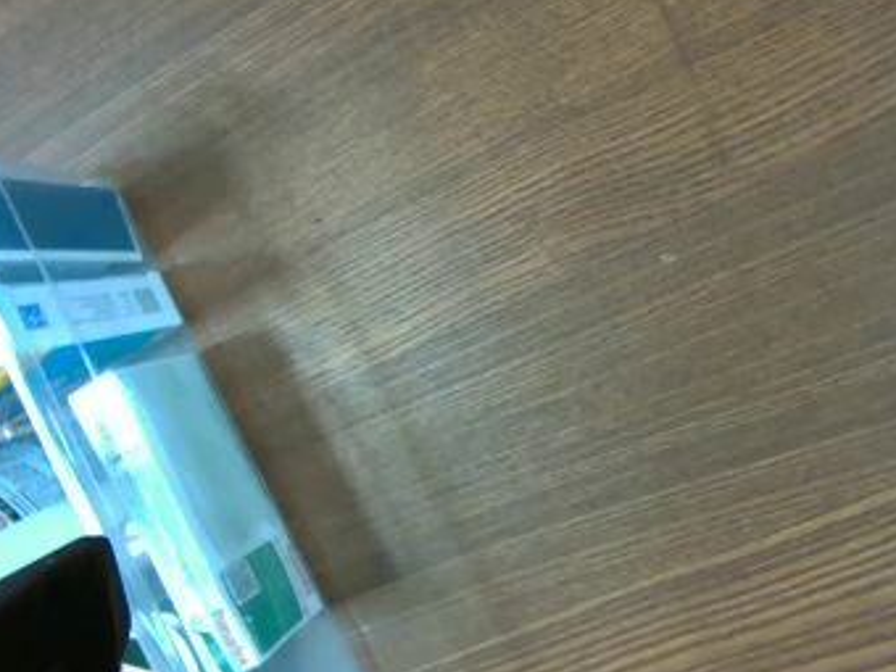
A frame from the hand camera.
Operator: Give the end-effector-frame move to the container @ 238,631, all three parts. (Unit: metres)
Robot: Should be 0.114 m to the left, 0.172 m down and 0.149 m forward.
